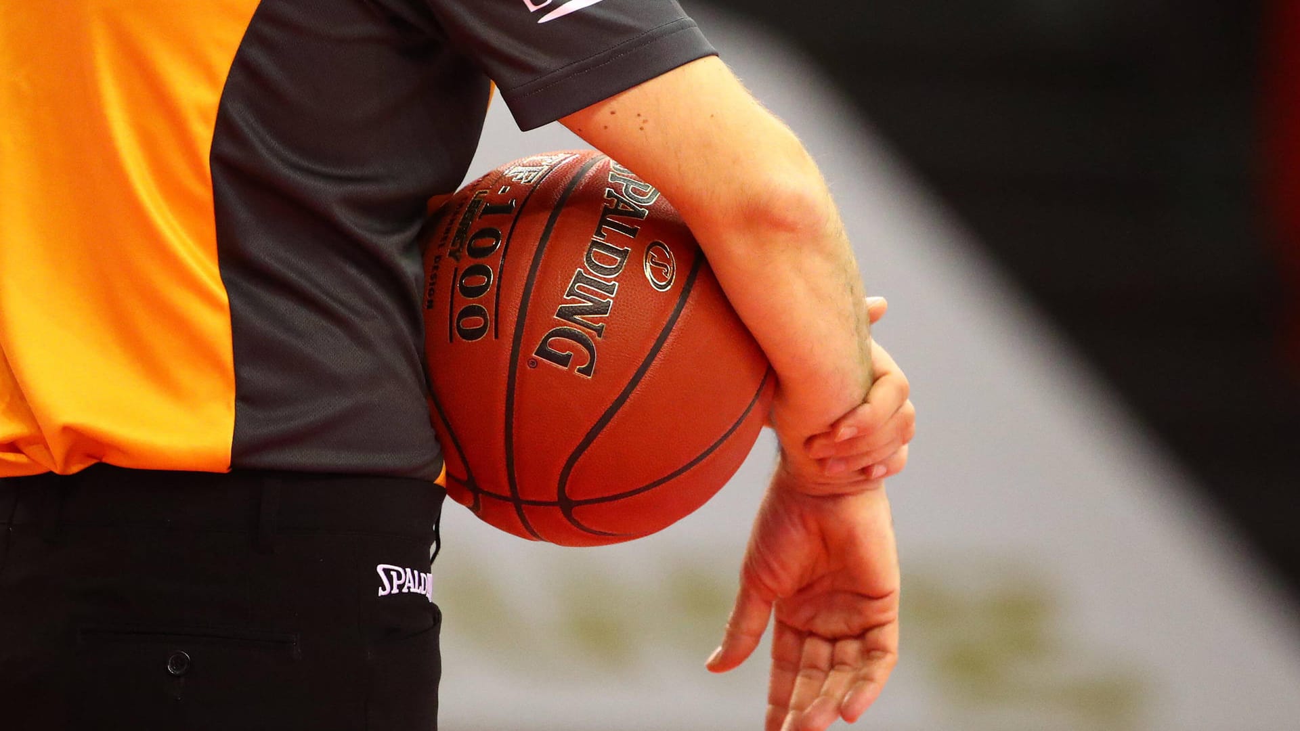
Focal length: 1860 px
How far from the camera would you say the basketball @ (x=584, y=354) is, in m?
1.113 m
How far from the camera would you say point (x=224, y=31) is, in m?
0.978 m
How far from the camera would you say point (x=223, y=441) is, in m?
0.972 m
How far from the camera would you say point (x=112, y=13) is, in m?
0.974 m
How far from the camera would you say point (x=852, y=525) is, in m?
1.281 m
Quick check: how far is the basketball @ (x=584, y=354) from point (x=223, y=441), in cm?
23.6 cm
